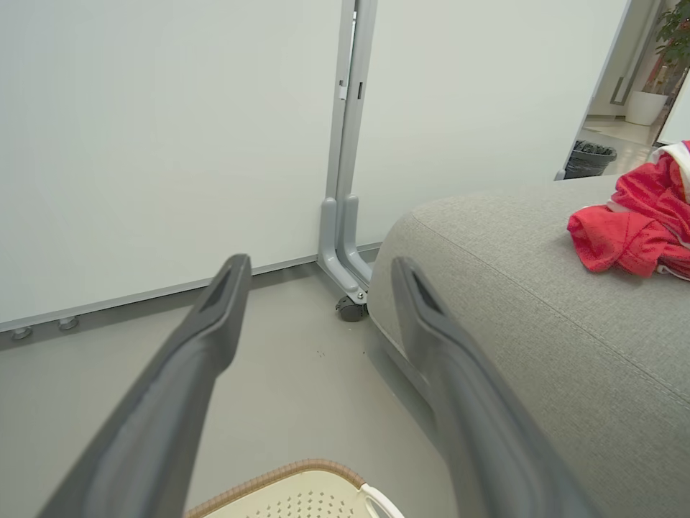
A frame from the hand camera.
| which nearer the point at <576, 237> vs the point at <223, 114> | point at <576, 237> |
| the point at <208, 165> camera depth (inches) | 25.5 |
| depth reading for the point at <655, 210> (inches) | 16.4 |
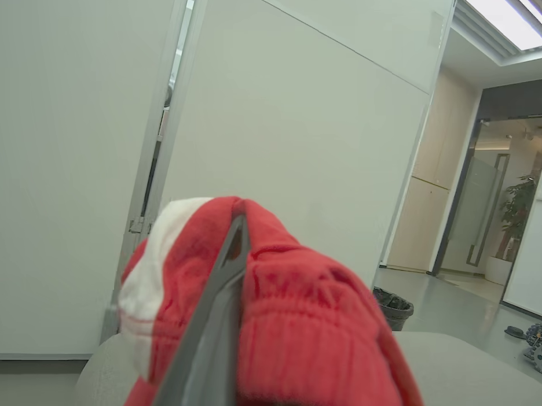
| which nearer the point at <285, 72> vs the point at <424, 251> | point at <285, 72> |
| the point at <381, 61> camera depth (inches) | 44.3 |
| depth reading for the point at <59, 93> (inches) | 25.8 |
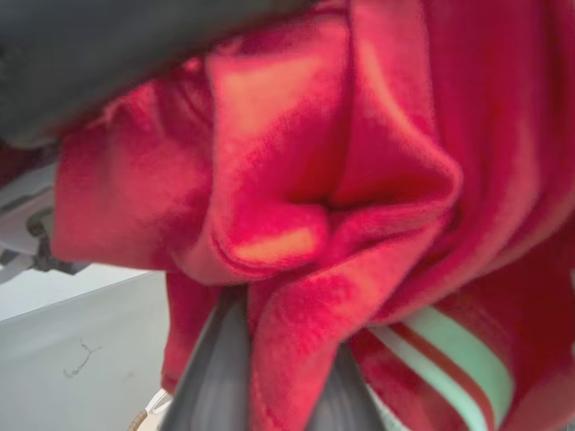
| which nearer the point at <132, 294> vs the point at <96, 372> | point at <96, 372> |
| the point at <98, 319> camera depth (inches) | 27.4 |
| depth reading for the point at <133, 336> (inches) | 26.5 |
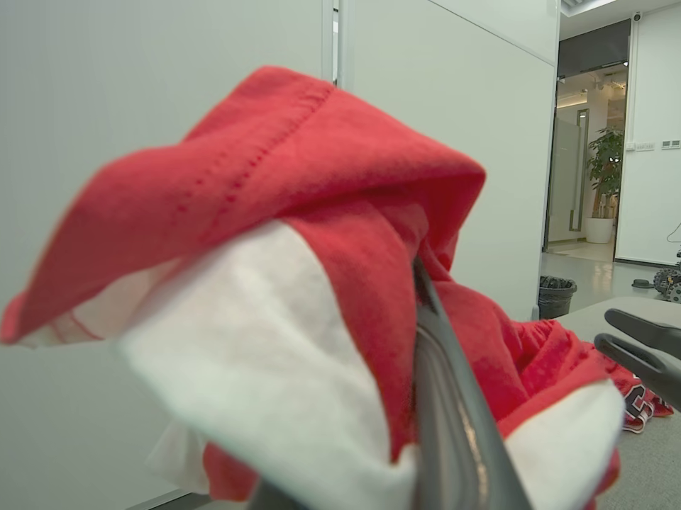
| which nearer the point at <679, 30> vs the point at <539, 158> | point at <539, 158> |
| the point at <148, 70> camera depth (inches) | 24.0 |
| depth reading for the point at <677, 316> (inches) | 32.8 |
